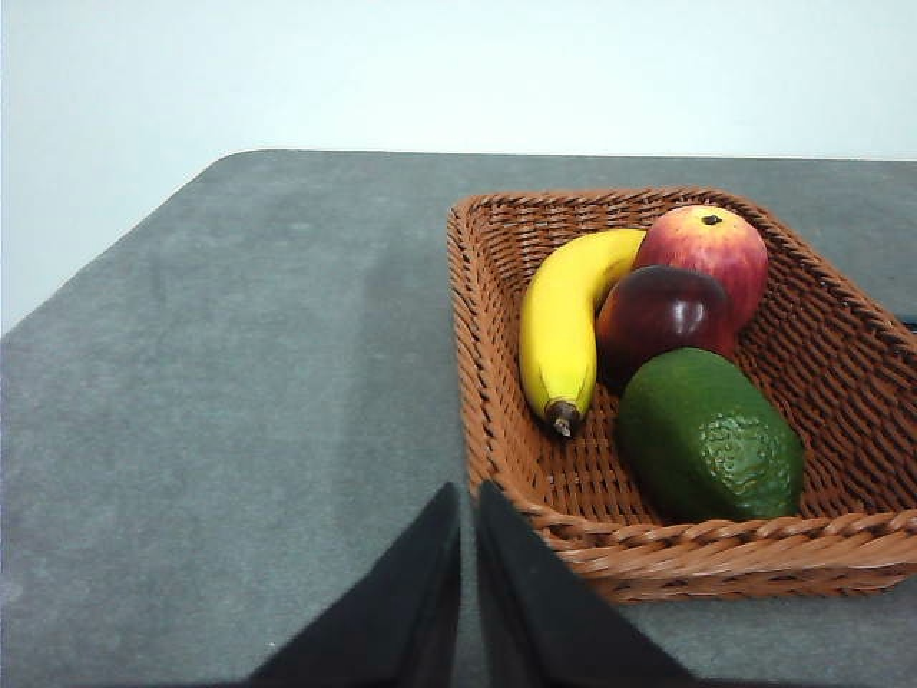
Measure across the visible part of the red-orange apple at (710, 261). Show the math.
Real size ≈ 6.9 cm
Edge pixels: (661, 217), (757, 305)
Size in pixels = √((757 − 661)² + (305 − 217)²) = 130 px
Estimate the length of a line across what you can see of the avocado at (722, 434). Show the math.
Real size ≈ 7.3 cm
Edge pixels: (615, 434), (794, 434)
Size in pixels = 794 − 615 = 179 px
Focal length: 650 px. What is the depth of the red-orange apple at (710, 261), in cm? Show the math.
Distance from the camera = focal length × real size ÷ size in pixels = 650 × 6.9 ÷ 130 = 34.5 cm
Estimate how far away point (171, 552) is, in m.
0.26
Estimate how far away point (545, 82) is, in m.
0.68
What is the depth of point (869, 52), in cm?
65.2
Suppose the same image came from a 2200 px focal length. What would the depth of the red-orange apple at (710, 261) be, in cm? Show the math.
Distance from the camera = focal length × real size ÷ size in pixels = 2200 × 6.9 ÷ 130 = 116.8 cm
